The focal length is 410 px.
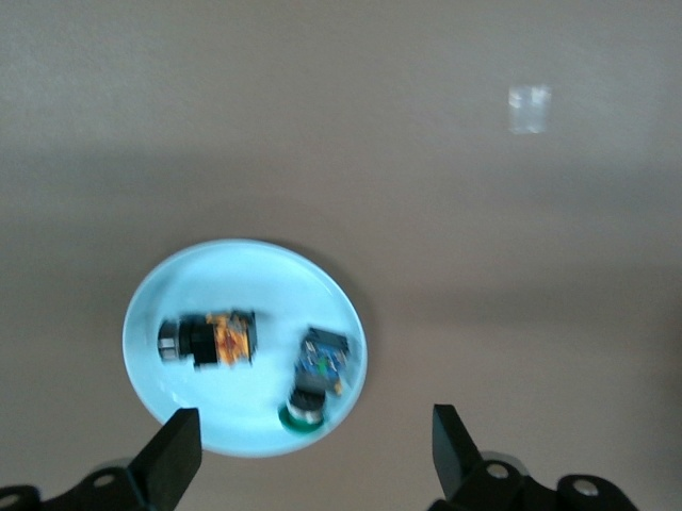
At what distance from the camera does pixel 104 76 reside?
0.27 m

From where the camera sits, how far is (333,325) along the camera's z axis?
0.33 metres

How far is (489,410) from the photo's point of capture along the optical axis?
1.172ft

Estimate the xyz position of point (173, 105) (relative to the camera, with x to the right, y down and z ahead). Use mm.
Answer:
(-117, -105, 281)

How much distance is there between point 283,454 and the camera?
0.37 metres

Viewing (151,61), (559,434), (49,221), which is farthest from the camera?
(559,434)

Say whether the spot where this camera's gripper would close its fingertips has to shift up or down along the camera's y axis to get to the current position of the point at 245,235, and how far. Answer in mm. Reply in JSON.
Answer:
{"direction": "up", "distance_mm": 80}

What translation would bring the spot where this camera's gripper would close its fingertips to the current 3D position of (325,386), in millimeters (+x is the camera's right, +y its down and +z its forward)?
(-4, 34, 150)

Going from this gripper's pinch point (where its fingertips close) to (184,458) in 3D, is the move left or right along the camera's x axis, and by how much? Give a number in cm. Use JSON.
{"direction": "left", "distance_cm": 4.3}

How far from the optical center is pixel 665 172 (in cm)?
29.8

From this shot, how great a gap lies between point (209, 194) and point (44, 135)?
119 mm

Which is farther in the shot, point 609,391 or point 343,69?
point 609,391

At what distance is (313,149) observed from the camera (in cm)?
29.0

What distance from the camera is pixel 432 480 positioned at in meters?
0.38

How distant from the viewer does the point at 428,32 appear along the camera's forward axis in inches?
10.58

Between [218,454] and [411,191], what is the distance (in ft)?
0.93

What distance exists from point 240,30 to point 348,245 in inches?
6.39

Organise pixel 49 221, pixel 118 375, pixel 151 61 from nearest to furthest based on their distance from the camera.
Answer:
pixel 151 61 < pixel 49 221 < pixel 118 375

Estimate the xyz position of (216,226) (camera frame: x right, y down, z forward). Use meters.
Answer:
(-0.095, -0.025, 0.306)

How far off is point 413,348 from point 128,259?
0.770 feet

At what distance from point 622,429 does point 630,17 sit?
1.085ft

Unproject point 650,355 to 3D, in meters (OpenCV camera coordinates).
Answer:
(0.257, 0.080, 0.343)

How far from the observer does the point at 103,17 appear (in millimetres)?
264

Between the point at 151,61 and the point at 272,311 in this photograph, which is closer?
the point at 151,61

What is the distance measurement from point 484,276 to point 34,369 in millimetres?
375

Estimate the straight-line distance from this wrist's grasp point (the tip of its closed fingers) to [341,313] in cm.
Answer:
16.0
